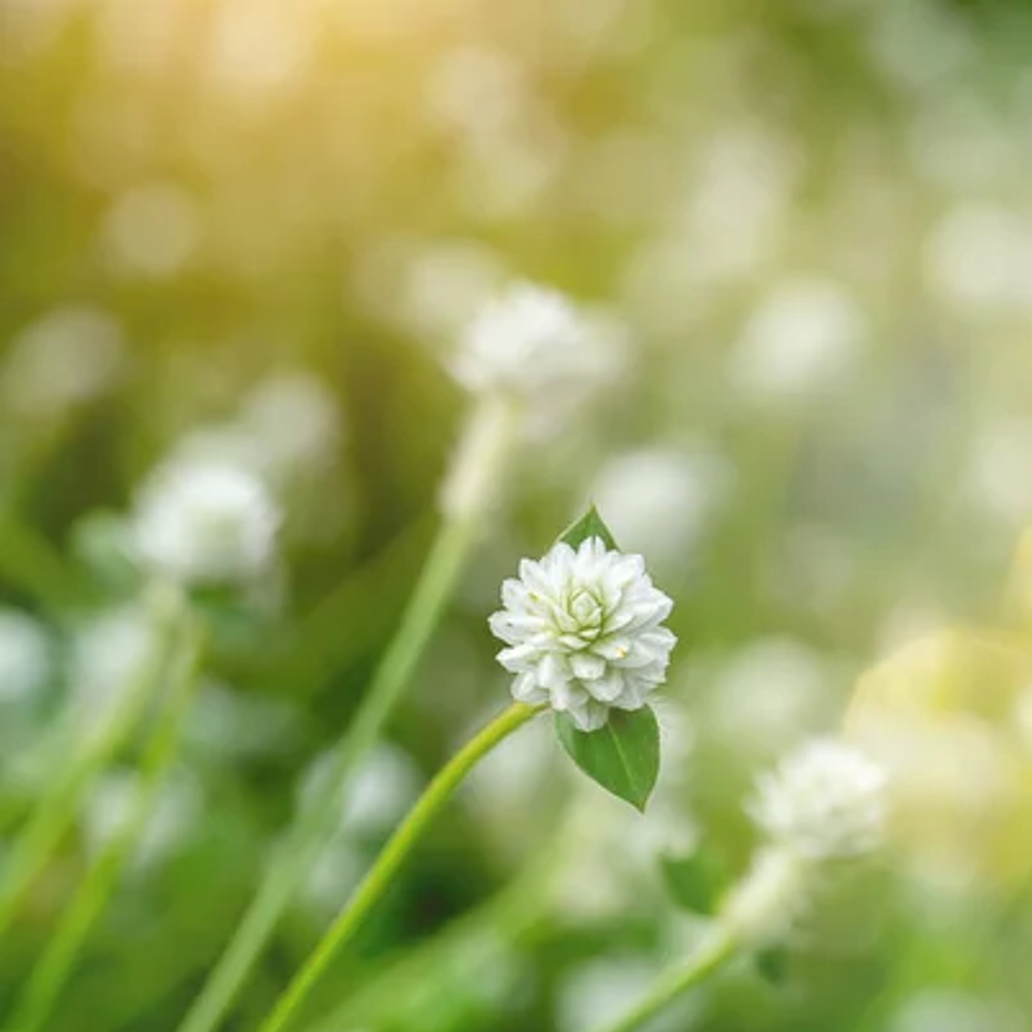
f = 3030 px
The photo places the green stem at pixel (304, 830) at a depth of 38.3cm.
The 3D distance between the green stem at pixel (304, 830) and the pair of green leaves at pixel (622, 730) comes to 9.0cm.
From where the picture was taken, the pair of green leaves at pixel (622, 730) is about 30.7cm away.
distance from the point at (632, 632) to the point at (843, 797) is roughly 7.4cm
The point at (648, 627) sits 30.2cm from the camera.
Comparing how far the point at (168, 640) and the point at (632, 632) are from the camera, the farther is the point at (168, 640).
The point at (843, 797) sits 36.8cm from the camera.
